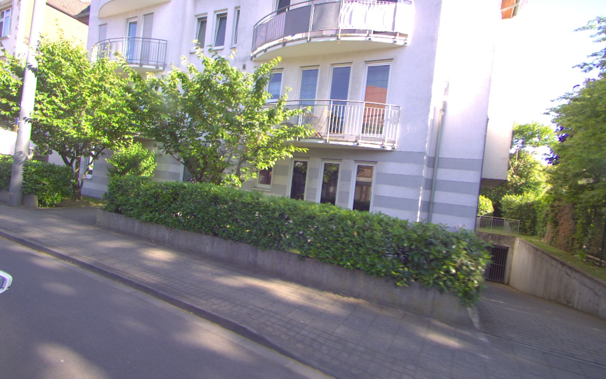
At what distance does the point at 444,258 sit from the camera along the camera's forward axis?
4003 millimetres

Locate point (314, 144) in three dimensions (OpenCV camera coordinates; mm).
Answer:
(300, -1475, 8952)

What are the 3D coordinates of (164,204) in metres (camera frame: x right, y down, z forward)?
(-2.85, 0.13, 6.35)

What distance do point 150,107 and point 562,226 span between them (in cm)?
1788

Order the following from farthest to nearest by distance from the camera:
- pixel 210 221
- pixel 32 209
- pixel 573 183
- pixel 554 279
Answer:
pixel 573 183 → pixel 554 279 → pixel 32 209 → pixel 210 221

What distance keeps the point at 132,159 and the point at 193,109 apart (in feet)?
18.0

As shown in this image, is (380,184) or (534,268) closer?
(380,184)

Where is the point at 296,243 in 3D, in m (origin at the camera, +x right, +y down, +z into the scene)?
(-0.12, 0.69, 4.95)

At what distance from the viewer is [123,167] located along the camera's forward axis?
432 inches

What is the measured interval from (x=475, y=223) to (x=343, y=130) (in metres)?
4.26

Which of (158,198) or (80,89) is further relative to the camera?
(80,89)

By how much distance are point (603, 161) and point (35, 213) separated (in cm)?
1384

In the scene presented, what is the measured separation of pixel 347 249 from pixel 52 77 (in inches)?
392

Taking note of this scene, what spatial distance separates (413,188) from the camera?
8206mm

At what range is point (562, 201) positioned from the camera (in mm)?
15051

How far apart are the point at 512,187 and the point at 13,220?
1274 inches

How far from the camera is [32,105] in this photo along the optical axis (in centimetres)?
889

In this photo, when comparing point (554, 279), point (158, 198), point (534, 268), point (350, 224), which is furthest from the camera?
point (534, 268)

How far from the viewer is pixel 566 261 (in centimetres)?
1044

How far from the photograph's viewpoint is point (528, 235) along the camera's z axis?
68.5 ft

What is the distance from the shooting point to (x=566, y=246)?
13835mm

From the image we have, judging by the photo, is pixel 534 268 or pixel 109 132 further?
pixel 534 268

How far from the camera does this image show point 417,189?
8.15m
